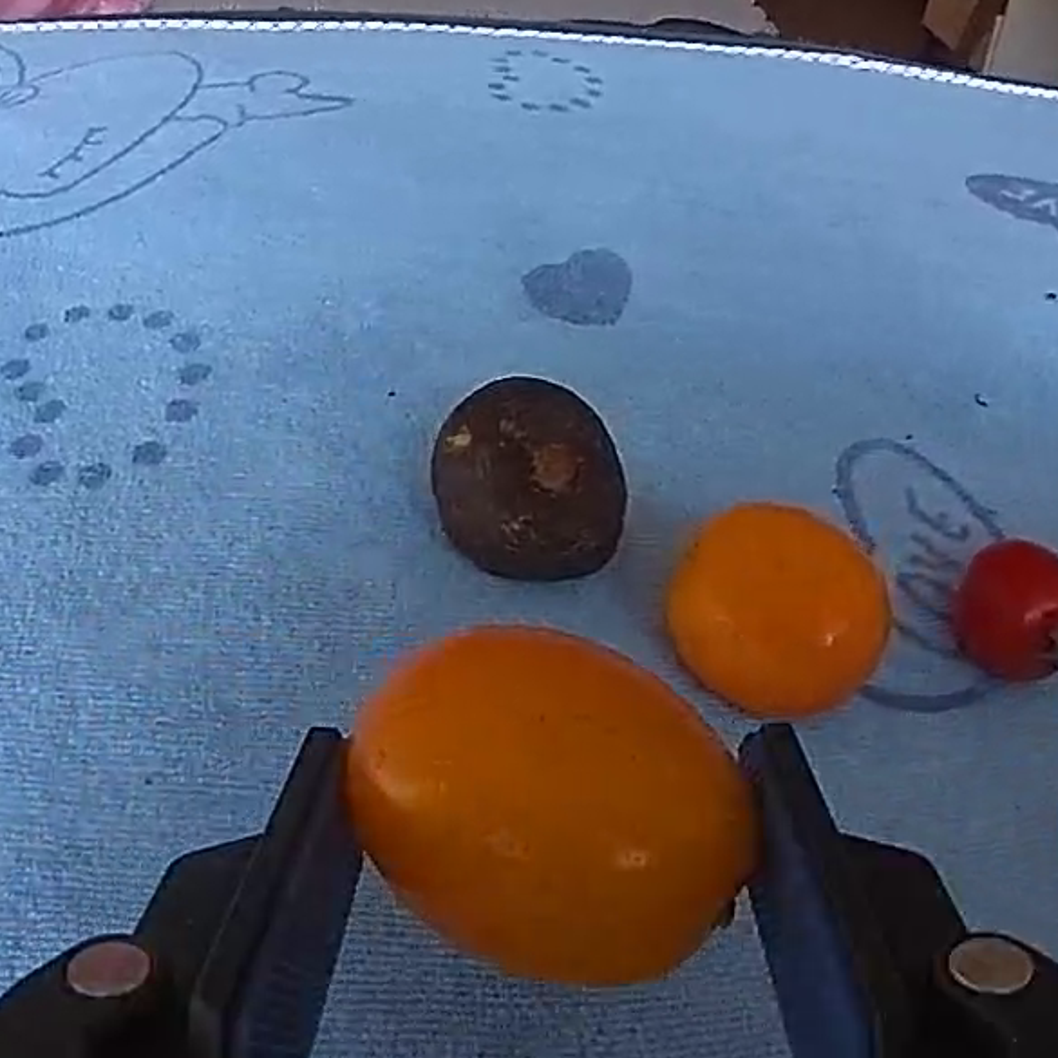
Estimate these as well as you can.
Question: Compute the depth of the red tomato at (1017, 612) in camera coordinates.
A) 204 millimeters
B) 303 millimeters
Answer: A

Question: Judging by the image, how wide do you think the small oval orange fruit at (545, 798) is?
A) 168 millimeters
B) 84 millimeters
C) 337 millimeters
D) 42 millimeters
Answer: D

